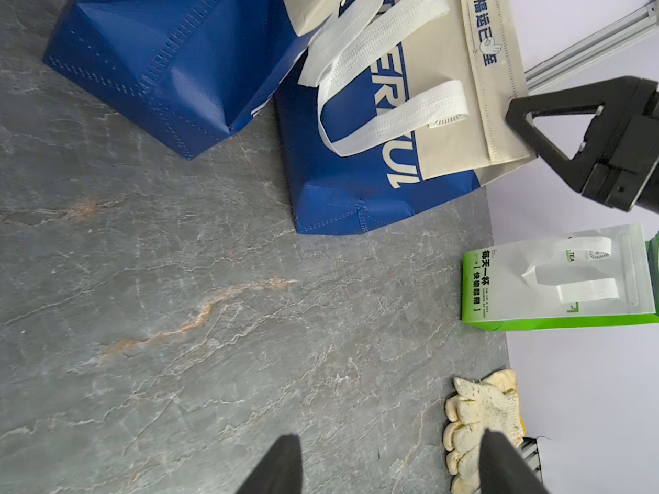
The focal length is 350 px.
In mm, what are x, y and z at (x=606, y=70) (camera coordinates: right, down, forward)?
(554, -330, 633)

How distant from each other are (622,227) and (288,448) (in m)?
0.54

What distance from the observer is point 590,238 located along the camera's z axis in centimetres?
44.3

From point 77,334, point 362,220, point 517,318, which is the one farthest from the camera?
point 517,318

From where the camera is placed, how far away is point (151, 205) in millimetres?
325

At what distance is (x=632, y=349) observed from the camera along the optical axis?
56.7 cm

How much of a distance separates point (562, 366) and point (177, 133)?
2.479 ft

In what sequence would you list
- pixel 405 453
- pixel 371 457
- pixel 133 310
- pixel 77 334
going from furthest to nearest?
pixel 405 453
pixel 371 457
pixel 133 310
pixel 77 334

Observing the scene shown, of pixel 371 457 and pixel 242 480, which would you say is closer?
pixel 242 480

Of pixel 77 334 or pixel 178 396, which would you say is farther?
pixel 178 396

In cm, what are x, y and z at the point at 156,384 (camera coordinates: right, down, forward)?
(-13.2, 10.2, 29.9)

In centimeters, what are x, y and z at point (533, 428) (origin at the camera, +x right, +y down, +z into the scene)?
(43.4, 36.2, 68.5)

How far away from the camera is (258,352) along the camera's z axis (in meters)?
0.35

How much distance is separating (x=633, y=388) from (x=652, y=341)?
89mm

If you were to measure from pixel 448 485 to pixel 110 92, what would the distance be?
1.884 feet

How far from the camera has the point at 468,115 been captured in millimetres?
259

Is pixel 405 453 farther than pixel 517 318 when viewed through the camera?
No

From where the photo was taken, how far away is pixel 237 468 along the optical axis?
32.1cm

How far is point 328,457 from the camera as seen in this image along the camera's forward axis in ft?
1.24

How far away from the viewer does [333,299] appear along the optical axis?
423 mm

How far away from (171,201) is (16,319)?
12.8 cm

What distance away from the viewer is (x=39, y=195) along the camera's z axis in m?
0.28

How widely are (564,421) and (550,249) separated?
0.40 meters
